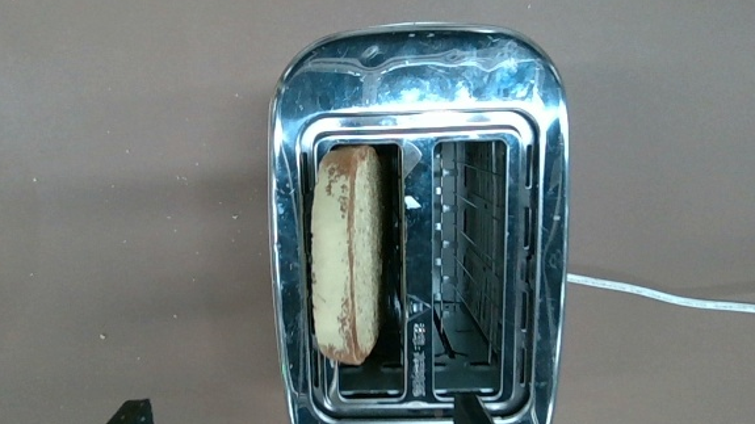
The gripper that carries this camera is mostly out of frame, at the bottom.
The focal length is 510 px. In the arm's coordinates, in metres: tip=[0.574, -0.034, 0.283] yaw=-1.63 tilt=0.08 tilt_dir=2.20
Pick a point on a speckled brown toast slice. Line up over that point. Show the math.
Speckled brown toast slice: pixel (347, 252)
Where the gripper would land: (320, 331)
Offset right in the image ≈ 0.012 m
Offset up in the image ≈ 0.036 m
Image right, in the arm's axes = (cos(yaw), sin(yaw)) = (cos(-1.63), sin(-1.63)) = (-0.059, -0.998)
Image up, in the arm's axes = (-sin(yaw), cos(yaw)) = (0.998, -0.059)
Move = offset right × image right + offset up × image up = 0.012 × (-0.059, -0.998) + 0.036 × (0.998, -0.059) = (0.035, -0.014) m
New position = tip + move = (0.574, -0.034) + (0.035, -0.014) = (0.609, -0.048) m
Distance to move = √(0.035² + (-0.014)²) = 0.038 m
Lined up to begin with (within 0.02 m)? 0.038 ≥ 0.02, so no
